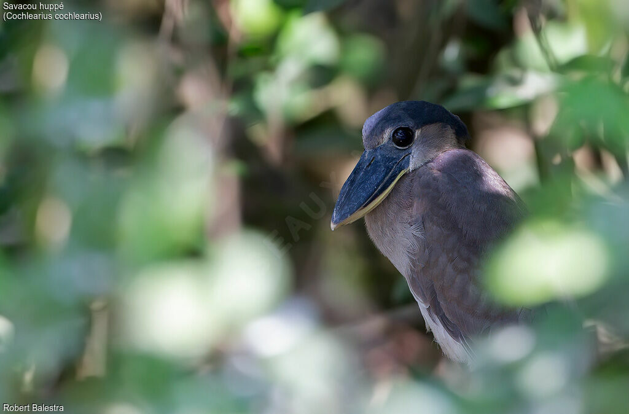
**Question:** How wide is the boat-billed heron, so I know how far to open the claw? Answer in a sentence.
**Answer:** The boat-billed heron is roughly 19.7 centimeters across.

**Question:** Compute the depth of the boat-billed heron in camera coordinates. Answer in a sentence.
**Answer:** The z-distance from the camera to the boat-billed heron is 95.1 centimeters.

